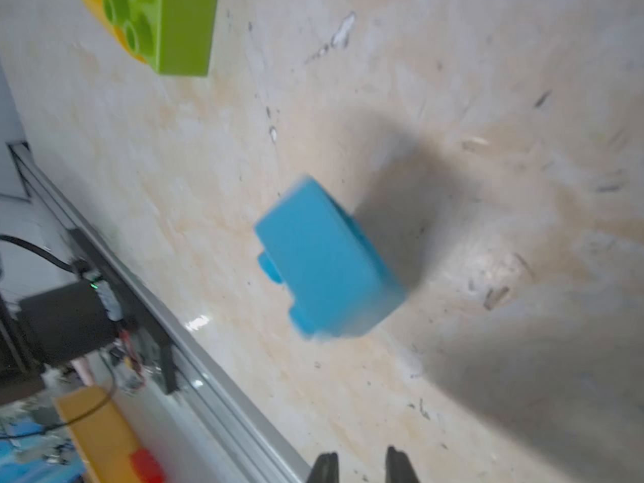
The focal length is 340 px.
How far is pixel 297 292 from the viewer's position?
0.263 ft

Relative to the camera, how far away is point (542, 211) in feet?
0.223

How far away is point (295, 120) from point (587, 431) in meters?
0.115

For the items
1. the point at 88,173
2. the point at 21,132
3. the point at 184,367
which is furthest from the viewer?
the point at 21,132

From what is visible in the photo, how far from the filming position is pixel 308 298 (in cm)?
7.9

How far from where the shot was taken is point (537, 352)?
7.6 cm

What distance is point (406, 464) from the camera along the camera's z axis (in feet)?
0.258

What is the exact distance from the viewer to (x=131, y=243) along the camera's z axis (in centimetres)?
29.1

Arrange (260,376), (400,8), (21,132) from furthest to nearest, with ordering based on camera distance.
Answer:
(21,132), (260,376), (400,8)

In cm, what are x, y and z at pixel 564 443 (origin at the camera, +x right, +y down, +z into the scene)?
(6.2, 4.8, 7.7)

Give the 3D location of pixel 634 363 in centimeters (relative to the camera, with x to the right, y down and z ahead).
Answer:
(6.5, 2.3, 6.2)

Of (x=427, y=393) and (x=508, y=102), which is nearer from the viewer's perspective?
(x=508, y=102)

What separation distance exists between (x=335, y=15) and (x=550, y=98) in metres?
0.059

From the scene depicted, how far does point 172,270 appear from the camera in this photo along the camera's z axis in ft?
0.806

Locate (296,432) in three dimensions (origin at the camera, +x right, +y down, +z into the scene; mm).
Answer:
(-13, 99, 186)

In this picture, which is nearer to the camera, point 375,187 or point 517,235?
point 517,235

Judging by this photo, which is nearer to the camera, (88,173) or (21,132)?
(88,173)

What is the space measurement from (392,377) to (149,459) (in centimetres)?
62.6

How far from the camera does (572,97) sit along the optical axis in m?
0.060

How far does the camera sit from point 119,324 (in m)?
0.333

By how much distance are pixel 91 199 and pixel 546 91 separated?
36.5 cm

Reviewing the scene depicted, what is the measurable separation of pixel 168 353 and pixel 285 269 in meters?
0.256

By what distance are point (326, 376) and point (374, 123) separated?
0.102 metres
